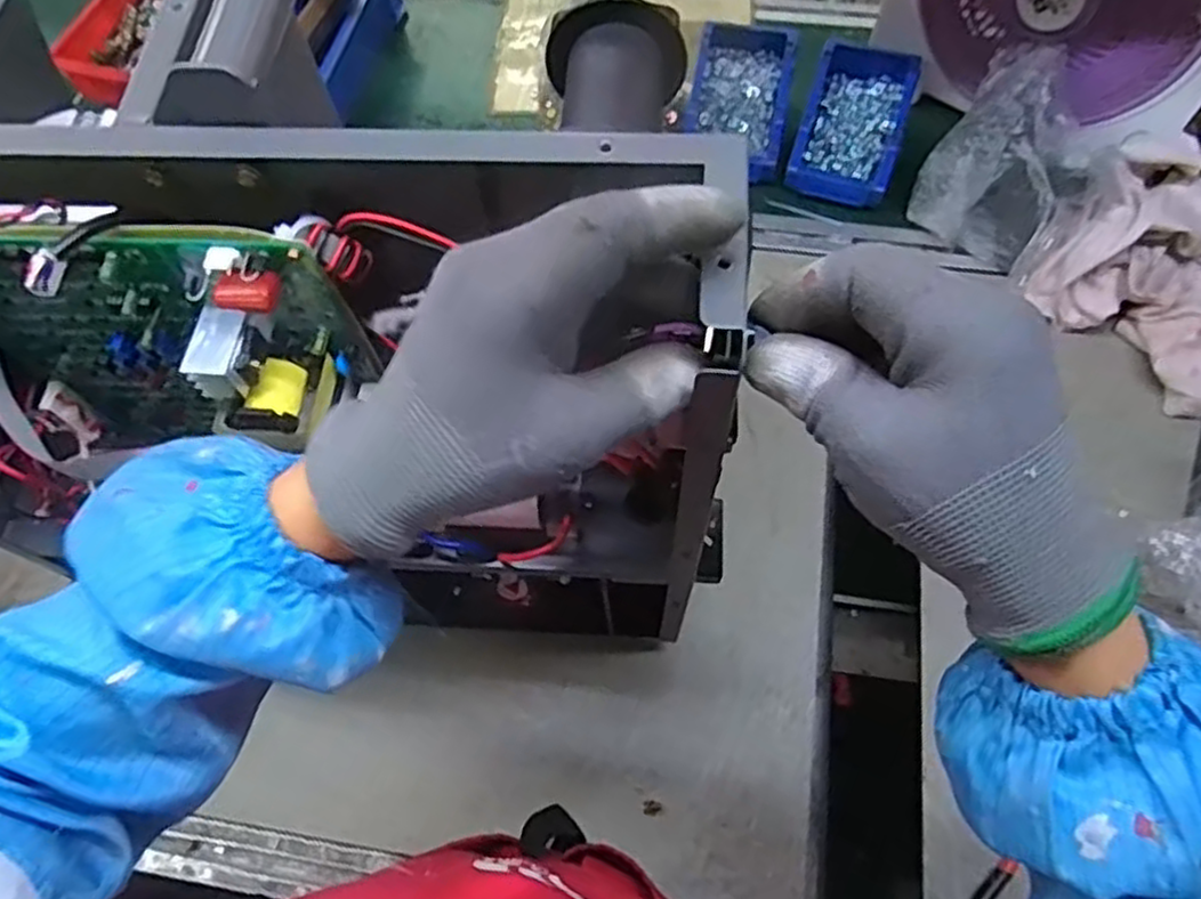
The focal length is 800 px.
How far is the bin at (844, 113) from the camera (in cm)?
84.6
